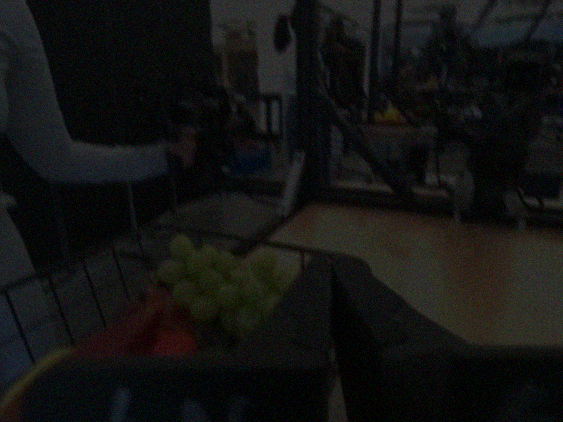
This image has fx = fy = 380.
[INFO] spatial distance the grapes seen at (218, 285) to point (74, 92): 2.4 metres.
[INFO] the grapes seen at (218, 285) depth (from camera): 0.3 metres.
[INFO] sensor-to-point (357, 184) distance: 0.9 metres.
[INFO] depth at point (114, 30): 2.4 metres.
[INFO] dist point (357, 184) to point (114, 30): 2.2 metres.
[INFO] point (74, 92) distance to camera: 2.3 metres.
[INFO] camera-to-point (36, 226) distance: 2.5 metres.
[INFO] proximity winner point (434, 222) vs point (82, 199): Point (434, 222).
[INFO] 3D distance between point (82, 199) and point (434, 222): 2.6 metres.
